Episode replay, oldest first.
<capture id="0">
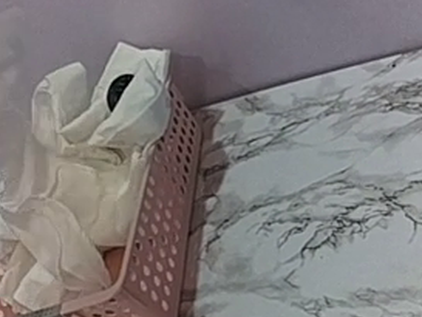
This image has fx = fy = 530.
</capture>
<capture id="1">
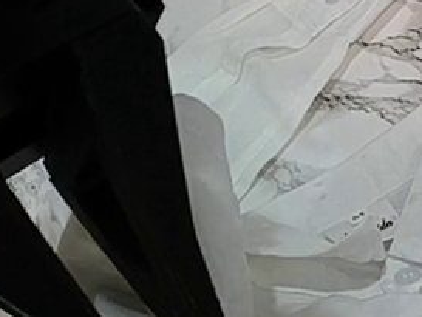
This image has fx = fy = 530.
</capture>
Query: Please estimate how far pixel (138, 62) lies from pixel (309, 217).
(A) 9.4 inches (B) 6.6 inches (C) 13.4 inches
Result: (B)
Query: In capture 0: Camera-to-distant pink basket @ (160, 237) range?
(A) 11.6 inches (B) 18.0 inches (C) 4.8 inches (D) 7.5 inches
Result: (B)
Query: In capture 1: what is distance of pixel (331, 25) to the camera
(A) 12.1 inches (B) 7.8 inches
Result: (A)
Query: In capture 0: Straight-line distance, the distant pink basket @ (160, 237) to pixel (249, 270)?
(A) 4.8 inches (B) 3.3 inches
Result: (B)
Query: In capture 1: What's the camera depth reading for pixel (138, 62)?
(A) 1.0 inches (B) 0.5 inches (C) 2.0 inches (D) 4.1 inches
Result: (D)
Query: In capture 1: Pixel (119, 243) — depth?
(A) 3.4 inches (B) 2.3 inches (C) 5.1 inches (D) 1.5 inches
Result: (C)
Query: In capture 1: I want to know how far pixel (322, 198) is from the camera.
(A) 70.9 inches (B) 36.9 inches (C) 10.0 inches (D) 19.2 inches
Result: (C)
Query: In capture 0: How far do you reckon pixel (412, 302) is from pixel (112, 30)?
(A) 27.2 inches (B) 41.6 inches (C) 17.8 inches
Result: (C)
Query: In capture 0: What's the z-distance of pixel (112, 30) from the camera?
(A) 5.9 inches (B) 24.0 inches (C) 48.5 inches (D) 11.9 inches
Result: (B)
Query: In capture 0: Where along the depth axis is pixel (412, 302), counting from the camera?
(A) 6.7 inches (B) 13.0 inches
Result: (B)
